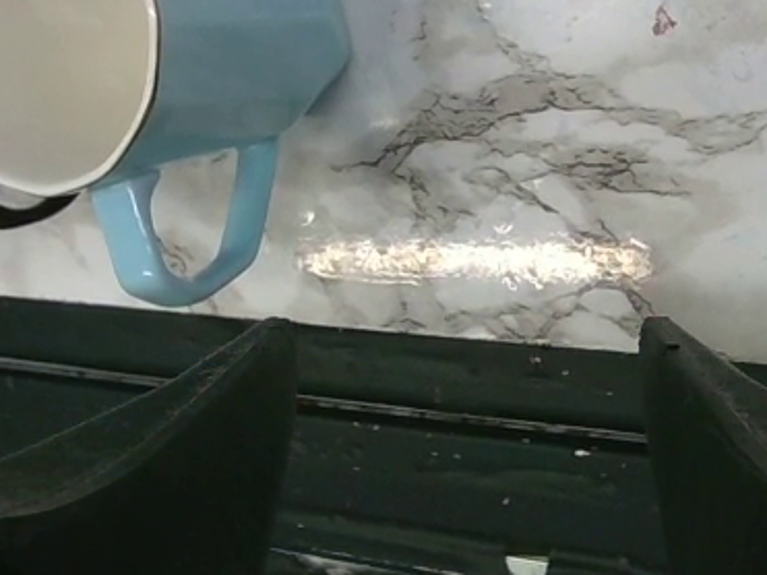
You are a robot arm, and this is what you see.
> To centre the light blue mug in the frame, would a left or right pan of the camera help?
left
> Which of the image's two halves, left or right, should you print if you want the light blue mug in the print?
left
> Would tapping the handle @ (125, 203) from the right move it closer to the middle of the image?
no
